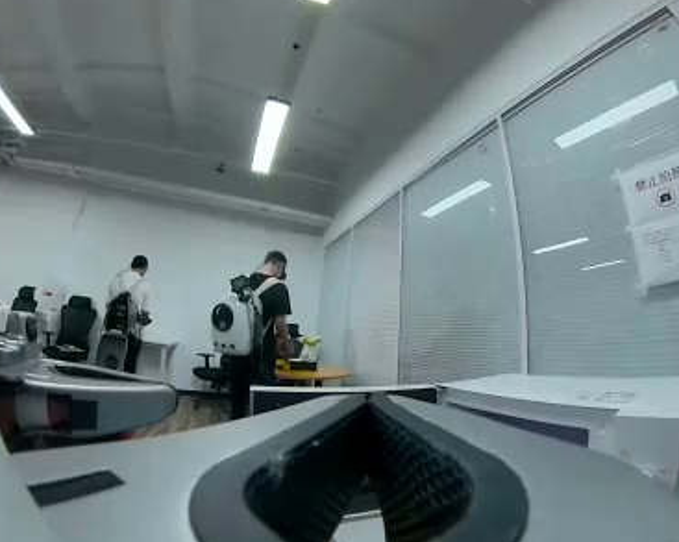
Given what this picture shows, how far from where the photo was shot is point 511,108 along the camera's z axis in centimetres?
124.7

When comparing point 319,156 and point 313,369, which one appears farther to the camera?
point 319,156

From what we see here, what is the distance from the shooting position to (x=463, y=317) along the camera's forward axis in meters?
1.467

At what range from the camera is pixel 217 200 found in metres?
3.562

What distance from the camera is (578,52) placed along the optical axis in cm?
85.1

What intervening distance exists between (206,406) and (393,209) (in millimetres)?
2960

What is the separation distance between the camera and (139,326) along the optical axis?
2621mm

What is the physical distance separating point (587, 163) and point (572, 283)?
1.710 feet

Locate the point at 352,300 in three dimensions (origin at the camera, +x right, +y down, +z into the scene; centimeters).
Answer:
(13.3, 31.2, 292.3)

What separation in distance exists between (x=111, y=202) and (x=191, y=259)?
1439 mm

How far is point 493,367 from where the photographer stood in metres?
1.223

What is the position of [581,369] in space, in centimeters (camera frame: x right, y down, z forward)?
(91.3, 39.1, 81.7)

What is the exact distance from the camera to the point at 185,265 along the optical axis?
11.608 ft

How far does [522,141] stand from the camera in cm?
118.7

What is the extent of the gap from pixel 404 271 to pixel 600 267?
139.3 cm

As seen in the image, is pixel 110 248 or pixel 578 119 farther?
pixel 110 248

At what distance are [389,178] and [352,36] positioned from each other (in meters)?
1.367

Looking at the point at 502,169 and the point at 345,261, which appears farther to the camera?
the point at 345,261

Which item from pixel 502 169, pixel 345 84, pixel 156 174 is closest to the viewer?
pixel 502 169

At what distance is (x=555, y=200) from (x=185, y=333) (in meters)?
3.929

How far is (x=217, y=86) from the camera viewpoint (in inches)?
108.03

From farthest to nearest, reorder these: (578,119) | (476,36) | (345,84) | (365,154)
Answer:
(365,154) > (345,84) > (476,36) > (578,119)

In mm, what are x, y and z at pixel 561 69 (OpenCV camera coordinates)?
(1067, -994, 930)
